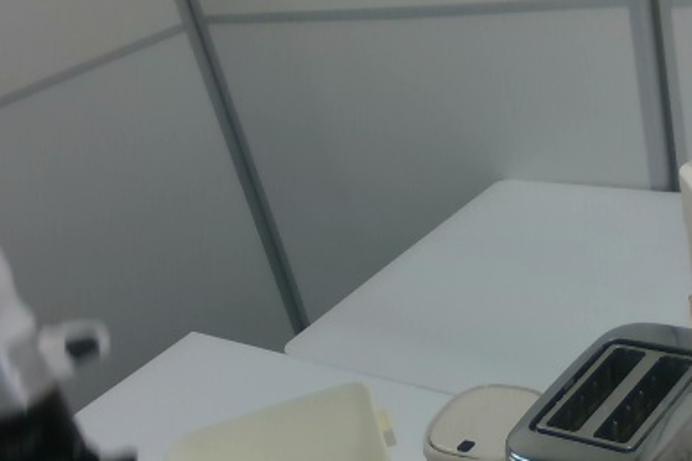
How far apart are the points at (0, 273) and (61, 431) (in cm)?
13.3
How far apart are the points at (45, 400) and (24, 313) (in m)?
0.071
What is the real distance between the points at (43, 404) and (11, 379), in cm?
3.6
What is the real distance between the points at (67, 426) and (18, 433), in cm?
3.9
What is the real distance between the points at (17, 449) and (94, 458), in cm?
6.4
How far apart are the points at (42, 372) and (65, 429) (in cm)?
5.2
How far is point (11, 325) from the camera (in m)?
0.830
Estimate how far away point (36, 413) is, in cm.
85.3
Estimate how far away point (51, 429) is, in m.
0.862
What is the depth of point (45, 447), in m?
0.860
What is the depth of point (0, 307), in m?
0.825
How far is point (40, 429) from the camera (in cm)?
85.6
